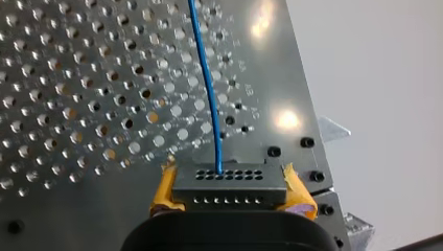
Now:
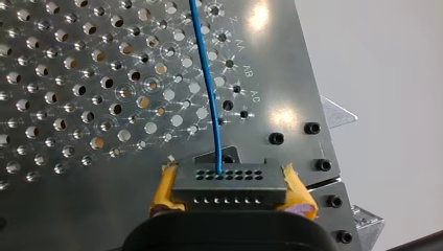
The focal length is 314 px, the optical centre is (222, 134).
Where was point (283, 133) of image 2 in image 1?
[280, 146]
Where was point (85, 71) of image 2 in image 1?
[99, 89]
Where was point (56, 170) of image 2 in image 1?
[72, 179]
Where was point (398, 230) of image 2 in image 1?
[388, 237]
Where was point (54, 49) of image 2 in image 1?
[72, 69]
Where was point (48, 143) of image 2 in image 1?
[65, 154]
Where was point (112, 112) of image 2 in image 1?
[124, 126]
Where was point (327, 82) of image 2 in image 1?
[322, 99]
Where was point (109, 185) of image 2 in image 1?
[120, 193]
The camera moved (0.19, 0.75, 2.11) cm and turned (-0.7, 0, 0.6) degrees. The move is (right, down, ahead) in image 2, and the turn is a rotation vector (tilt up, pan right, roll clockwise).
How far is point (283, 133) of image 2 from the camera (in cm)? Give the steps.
In image 1: (280, 146)
Lens distortion: small
Corrected for the turn = (280, 146) rotated by (0.7, 0, -0.6) degrees = (280, 142)
Disparity in y = 142 - 133 = 9 px, too small to triangulate
Depth ≈ 24.5 cm
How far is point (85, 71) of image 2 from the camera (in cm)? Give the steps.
In image 1: (99, 89)
Lens distortion: small
Corrected for the turn = (99, 89) rotated by (0.7, 0, -0.6) degrees = (98, 86)
Disparity in y = 86 - 71 = 15 px
Pixels from centre = 86 - 134 = -48 px
Depth = (focal length * move down - pixels from centre * move ahead) / disparity = (314 * 0.75 - (-48) * 2.11) / 15 = (235.5 - (-101.28)) / 15 = 336.78 / 15 = 22.5 cm
